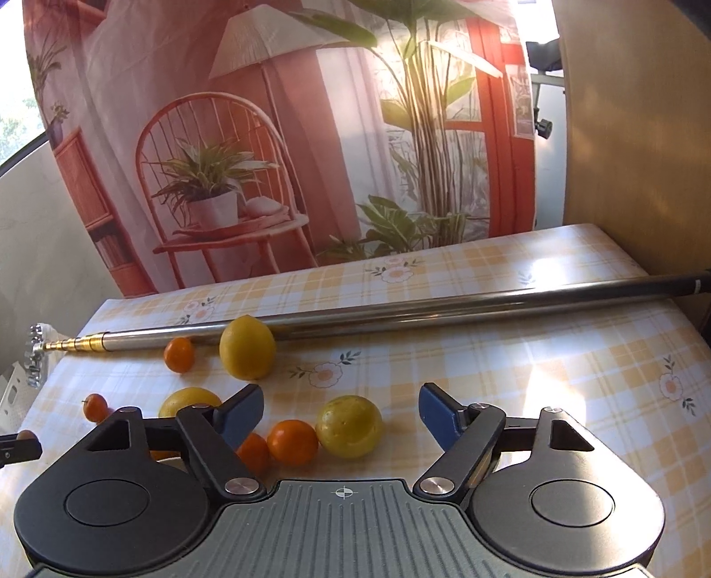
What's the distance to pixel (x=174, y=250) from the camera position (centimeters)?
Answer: ~82 centimeters
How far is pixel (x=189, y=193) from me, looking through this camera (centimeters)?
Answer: ~70 centimeters
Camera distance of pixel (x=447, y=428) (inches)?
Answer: ~4 inches
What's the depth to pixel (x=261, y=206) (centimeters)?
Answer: ~71 centimeters
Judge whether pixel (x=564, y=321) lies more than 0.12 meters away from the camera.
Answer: Yep
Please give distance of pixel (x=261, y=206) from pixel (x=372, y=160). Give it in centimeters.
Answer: ~27 centimeters
